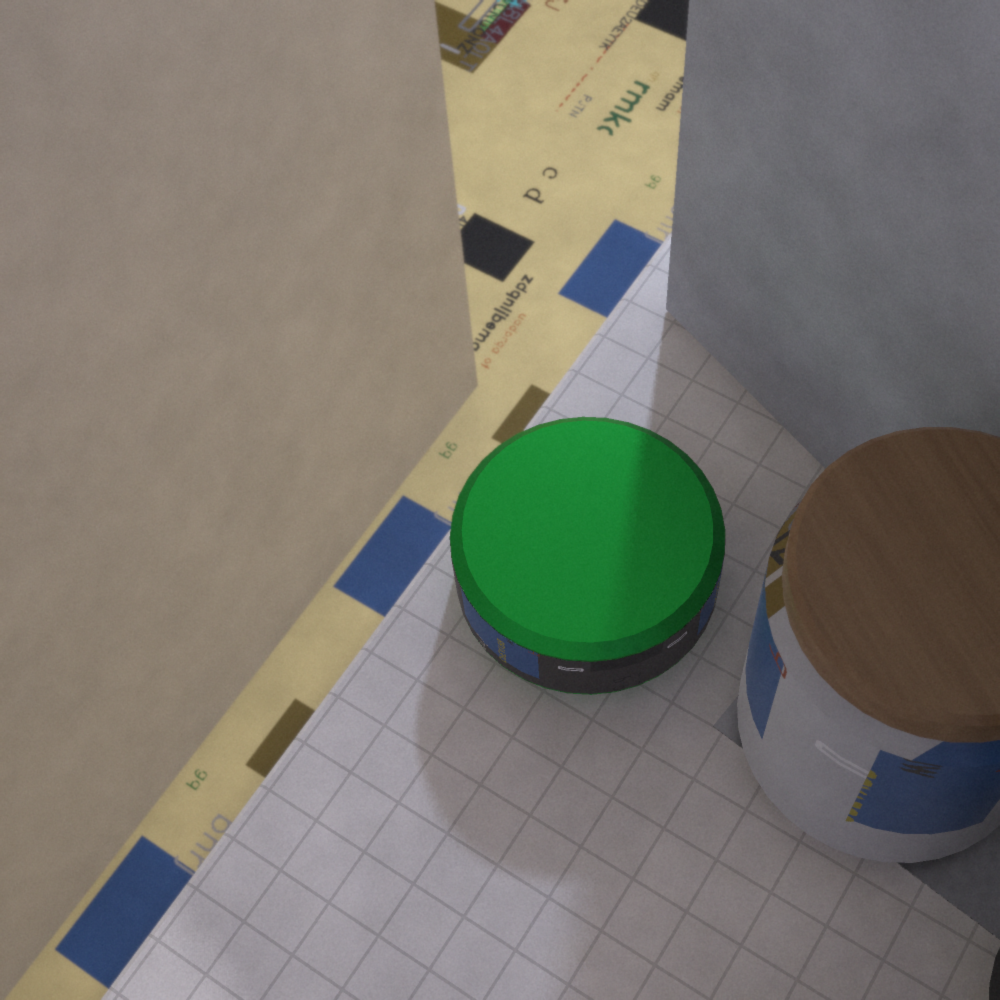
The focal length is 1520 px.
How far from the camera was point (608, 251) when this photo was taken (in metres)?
1.36

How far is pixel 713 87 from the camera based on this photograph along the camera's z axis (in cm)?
43.5

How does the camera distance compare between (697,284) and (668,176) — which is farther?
(668,176)

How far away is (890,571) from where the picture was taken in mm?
371

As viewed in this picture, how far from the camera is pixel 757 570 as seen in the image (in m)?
0.49

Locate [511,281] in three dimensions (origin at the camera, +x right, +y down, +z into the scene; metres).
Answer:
(0.010, -0.194, 1.351)

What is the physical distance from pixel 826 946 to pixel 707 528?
126 millimetres

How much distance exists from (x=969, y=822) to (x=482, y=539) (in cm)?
16.2

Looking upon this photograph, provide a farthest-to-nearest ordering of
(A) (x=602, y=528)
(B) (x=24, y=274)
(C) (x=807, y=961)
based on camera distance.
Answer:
(B) (x=24, y=274), (A) (x=602, y=528), (C) (x=807, y=961)

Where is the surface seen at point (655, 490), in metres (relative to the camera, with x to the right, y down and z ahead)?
(0.048, -0.003, 0.471)

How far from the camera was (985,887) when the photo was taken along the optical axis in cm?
44.0

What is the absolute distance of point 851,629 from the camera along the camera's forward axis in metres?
0.36

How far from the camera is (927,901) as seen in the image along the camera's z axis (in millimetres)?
440

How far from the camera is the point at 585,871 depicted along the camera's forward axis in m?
0.45

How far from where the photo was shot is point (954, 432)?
389mm

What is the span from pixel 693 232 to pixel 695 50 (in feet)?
0.25

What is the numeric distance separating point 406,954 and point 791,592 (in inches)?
6.38

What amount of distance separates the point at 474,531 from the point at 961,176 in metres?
0.18

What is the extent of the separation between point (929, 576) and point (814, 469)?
14.5 centimetres

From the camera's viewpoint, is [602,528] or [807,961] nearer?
[807,961]

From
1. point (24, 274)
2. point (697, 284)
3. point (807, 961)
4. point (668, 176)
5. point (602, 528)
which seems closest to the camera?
point (807, 961)

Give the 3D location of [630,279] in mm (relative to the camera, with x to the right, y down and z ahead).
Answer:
(116, -195, 1345)

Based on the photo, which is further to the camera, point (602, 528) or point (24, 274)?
point (24, 274)
